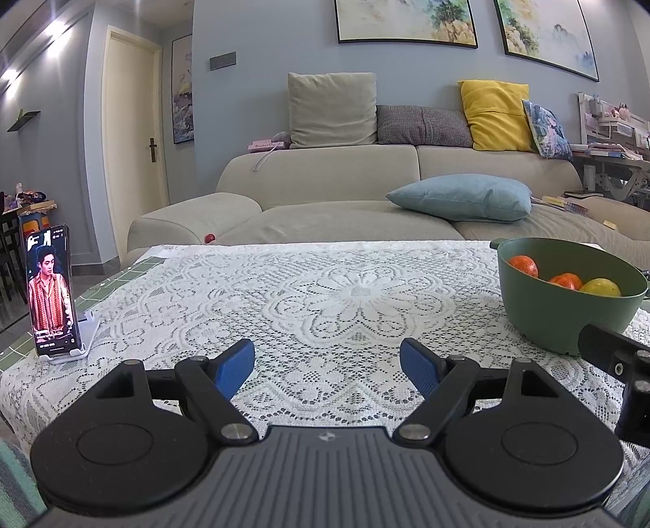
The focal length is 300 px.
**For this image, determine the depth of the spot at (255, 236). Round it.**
32 in

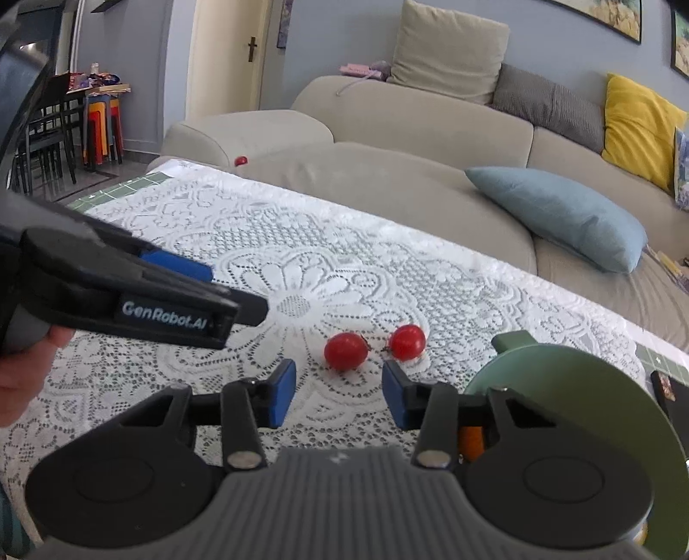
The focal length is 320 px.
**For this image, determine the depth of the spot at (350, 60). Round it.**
48 in

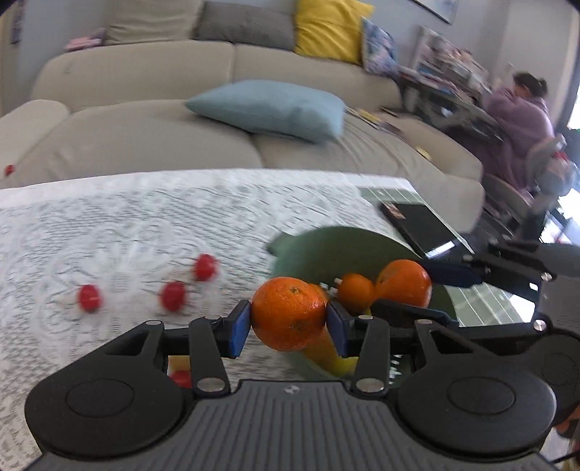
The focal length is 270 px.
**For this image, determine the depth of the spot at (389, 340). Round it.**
3 in

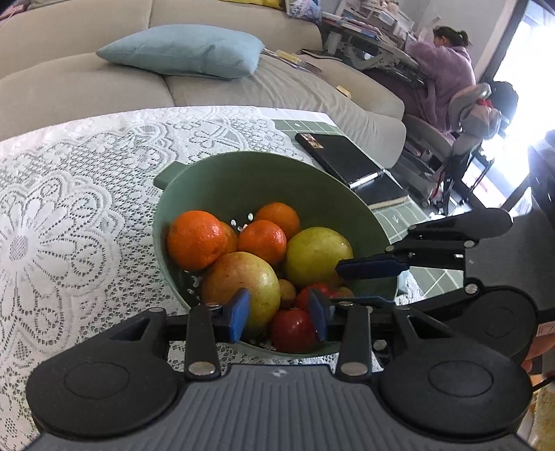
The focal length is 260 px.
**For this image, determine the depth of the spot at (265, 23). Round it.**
39 in

